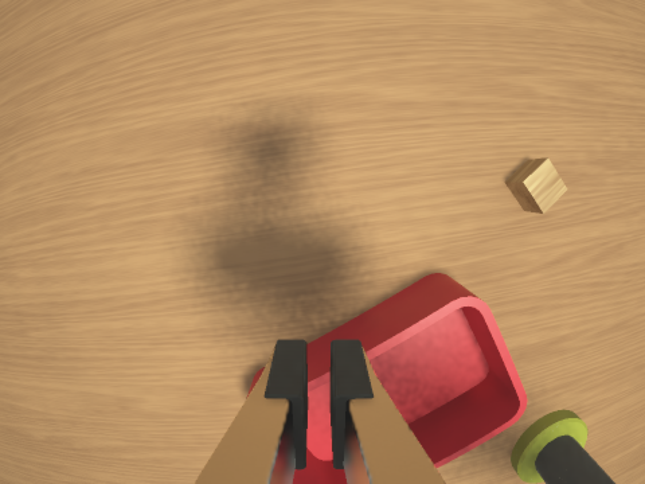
what's the side-to-side gap from the fingers to the bin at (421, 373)
Use cm. It comes to 8.2 cm right.
With respect to the gripper, is the block located on the left or on the right? Right for the block.
is the surface at (362, 139) on the gripper's right side
(Y/N) Y
Say the move that gets the fingers lined up with the surface at (96, 445). Use cm. Move 24.8 cm left and 20.9 cm down.
Is the surface at (35, 166) less than 20 cm from where the fingers end? (Y/N) N
